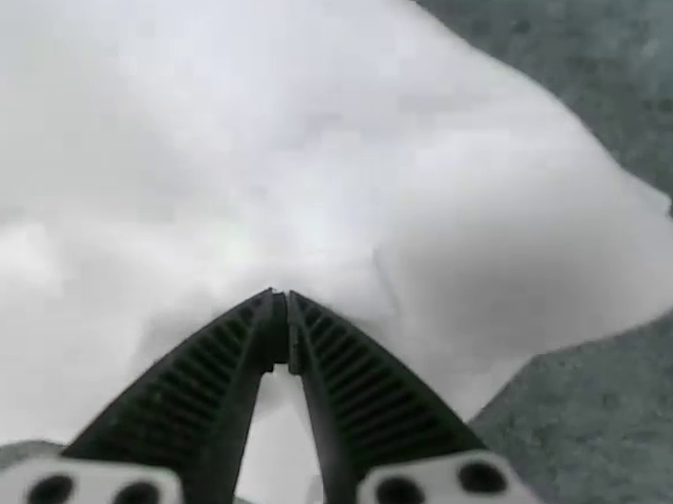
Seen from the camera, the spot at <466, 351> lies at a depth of 15.1cm.
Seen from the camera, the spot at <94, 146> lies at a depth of 12.3cm.
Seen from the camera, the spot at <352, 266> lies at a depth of 13.8cm.
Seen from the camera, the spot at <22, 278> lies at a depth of 14.1cm.
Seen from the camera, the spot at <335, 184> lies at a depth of 12.8cm.
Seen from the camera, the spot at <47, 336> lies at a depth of 15.1cm.
